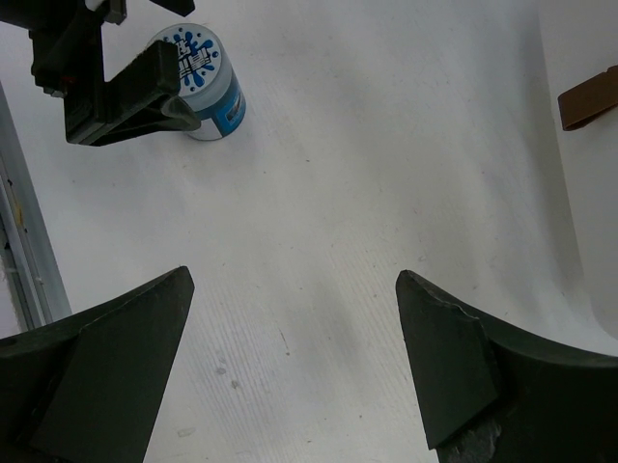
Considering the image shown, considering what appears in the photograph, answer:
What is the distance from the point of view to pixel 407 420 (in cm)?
28.5

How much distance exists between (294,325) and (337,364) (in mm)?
45

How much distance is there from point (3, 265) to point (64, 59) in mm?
225

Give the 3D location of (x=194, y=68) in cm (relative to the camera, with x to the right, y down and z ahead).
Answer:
(-8.3, -12.3, 27.2)

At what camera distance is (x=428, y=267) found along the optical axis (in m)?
0.30

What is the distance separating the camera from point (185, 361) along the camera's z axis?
11.86 inches

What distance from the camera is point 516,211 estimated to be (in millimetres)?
310

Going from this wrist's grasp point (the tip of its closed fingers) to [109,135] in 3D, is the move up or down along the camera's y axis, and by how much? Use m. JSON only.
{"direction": "up", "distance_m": 0.080}

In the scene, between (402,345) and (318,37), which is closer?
(402,345)

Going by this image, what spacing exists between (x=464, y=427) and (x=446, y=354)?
0.02 metres

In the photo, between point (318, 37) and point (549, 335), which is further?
point (318, 37)

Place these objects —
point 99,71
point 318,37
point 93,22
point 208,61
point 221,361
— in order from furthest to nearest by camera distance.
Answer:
point 318,37
point 221,361
point 208,61
point 99,71
point 93,22

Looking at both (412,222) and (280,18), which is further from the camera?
(280,18)

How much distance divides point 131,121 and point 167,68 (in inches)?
3.15

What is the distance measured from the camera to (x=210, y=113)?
11.47 inches

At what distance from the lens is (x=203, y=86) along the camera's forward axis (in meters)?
0.27

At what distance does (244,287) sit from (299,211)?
0.256 ft

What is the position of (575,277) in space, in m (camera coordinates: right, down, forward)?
(0.212, 0.032, 0.298)

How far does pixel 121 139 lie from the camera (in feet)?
0.80

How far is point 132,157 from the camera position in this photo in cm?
33.7

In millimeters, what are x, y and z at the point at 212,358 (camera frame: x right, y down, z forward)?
(-77, 97, 301)

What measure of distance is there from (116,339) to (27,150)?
345mm

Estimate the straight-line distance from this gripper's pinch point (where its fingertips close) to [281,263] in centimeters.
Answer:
16.4

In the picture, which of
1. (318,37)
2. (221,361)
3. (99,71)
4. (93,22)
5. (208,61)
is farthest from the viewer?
(318,37)

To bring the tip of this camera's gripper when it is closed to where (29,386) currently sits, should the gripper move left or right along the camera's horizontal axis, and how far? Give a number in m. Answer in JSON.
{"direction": "left", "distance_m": 0.042}

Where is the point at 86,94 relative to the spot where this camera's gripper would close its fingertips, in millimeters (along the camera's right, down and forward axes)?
(-109, -91, 44)

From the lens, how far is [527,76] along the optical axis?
33.2 cm
